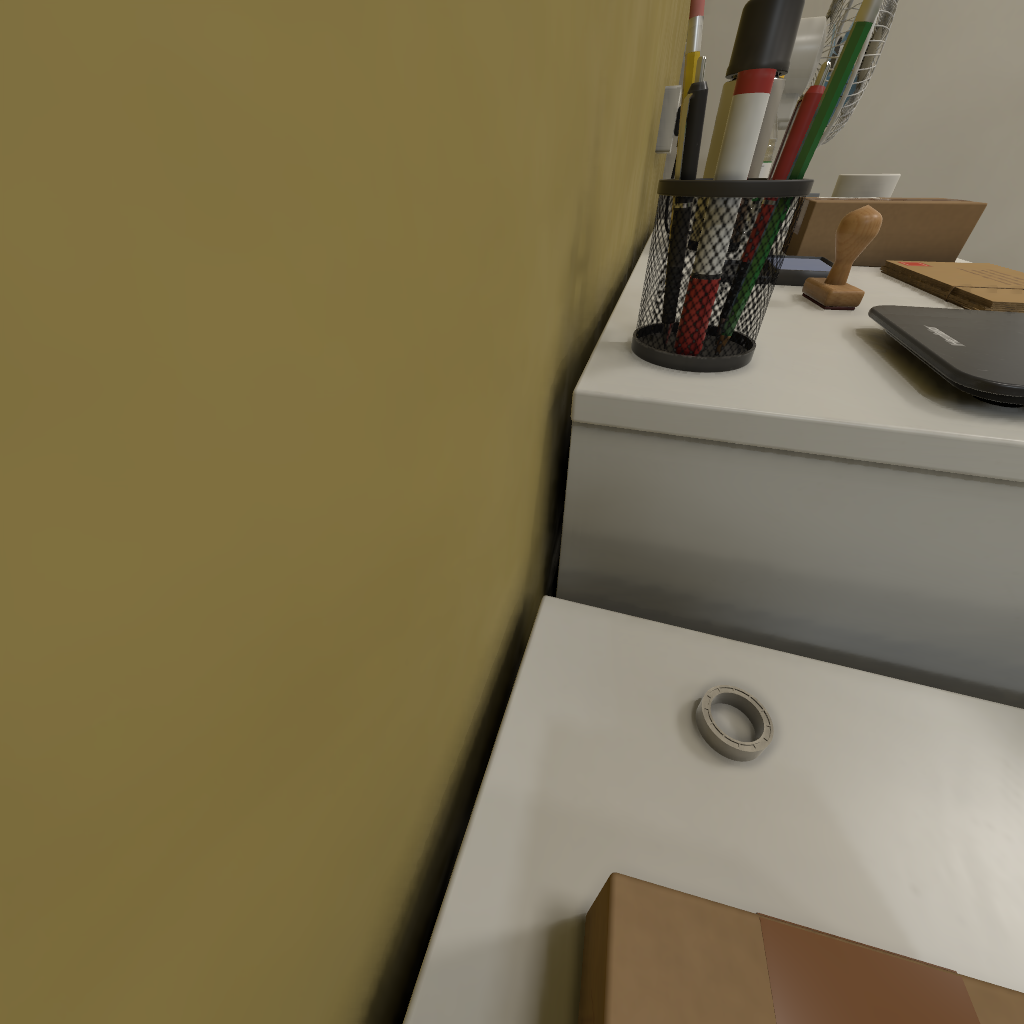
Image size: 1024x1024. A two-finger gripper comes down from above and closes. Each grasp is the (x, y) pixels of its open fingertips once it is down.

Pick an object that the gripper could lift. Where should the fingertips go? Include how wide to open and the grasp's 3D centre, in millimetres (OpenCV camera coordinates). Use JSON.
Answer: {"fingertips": [[682, 687], [786, 769]], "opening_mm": 57, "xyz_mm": [116, 113, 223]}

